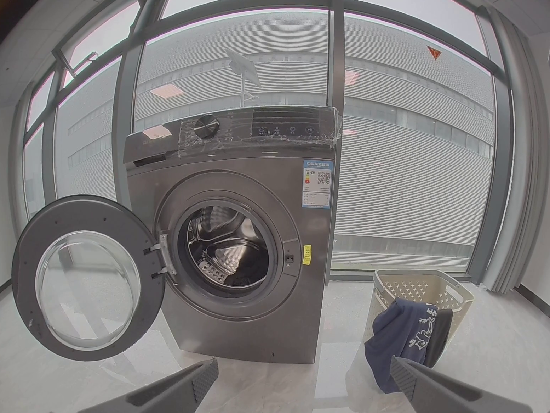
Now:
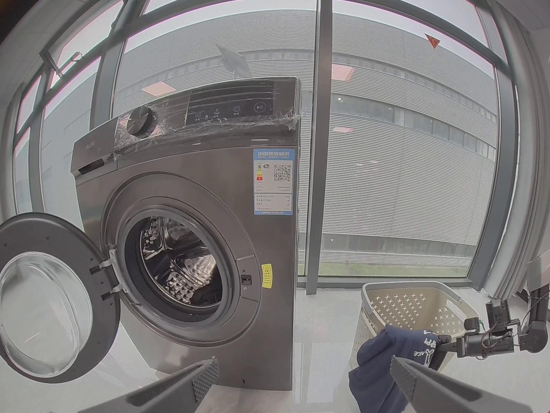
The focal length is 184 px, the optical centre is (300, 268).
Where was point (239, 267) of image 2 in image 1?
[284, 248]
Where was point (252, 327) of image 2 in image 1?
[289, 300]
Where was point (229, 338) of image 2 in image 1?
[267, 311]
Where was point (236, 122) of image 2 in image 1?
[292, 139]
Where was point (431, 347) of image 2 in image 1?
[433, 315]
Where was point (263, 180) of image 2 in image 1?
[309, 183]
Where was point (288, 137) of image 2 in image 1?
[329, 152]
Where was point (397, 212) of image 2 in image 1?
[402, 211]
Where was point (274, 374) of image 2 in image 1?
[302, 346]
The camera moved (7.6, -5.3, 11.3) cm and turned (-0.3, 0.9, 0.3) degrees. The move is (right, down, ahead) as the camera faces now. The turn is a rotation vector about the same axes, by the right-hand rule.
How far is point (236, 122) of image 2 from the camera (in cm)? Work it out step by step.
Match in image 1: (292, 139)
Lens distortion: too large to triangulate
Depth ≈ 23.1 cm
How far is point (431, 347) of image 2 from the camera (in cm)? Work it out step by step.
Match in image 1: (433, 315)
Lens distortion: too large to triangulate
Depth ≈ 36.2 cm
